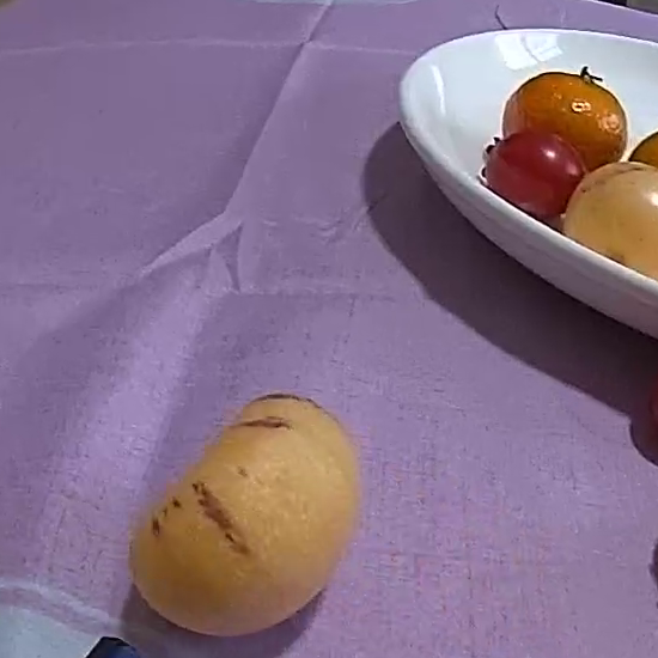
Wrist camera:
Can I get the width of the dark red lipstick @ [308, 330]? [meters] can't see any dark red lipstick
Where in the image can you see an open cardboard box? can't see any open cardboard box
Would you say the striped yellow melon @ [244, 516] is wider than 0.01 m? (Y/N) Y
